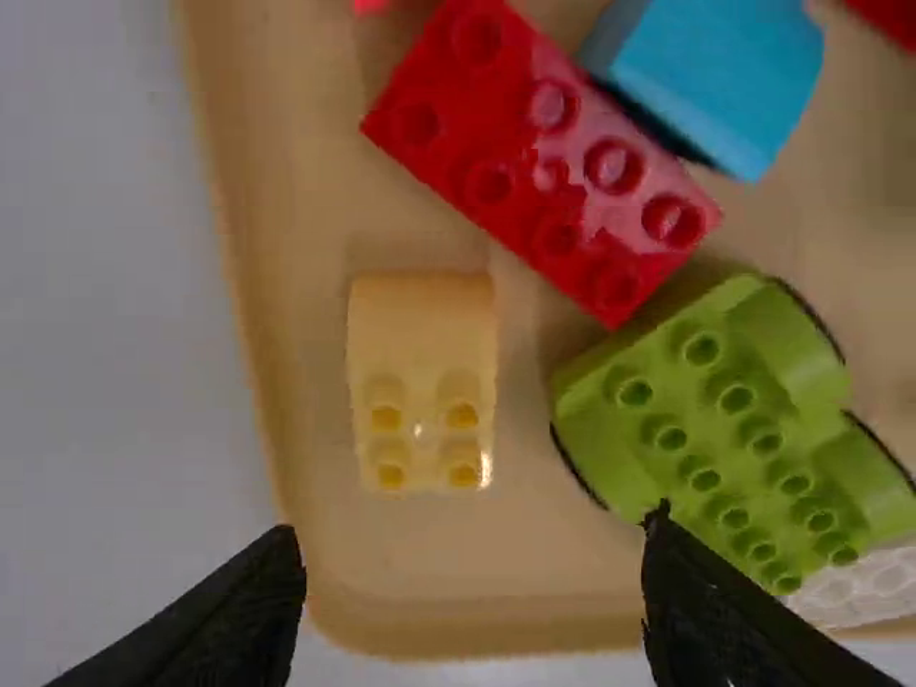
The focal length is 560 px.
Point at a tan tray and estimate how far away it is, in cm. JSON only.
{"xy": [488, 630], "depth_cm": 18.5}
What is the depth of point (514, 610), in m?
0.186
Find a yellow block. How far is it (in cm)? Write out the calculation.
Pixel: (424, 388)
Edges: (422, 272), (422, 491)
Size in the image = 491 - 272 = 219 px
Physical size ≈ 5.3 cm
Depth = focal length · physical size / size in the image = 560 · 5.3 / 219 = 13.6 cm
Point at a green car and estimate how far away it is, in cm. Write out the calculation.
Pixel: (730, 437)
Edges: (621, 516), (849, 385)
Size in the image = √((849 - 621)² + (516 - 385)²) = 263 px
Physical size ≈ 5.8 cm
Depth = focal length · physical size / size in the image = 560 · 5.8 / 263 = 12.3 cm
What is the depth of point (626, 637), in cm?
18.6
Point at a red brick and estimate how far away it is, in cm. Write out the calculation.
Pixel: (537, 158)
Edges: (411, 50), (679, 266)
Size in the image = √((679 - 411)² + (266 - 50)²) = 344 px
Physical size ≈ 6.6 cm
Depth = focal length · physical size / size in the image = 560 · 6.6 / 344 = 10.7 cm
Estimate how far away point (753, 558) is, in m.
0.146
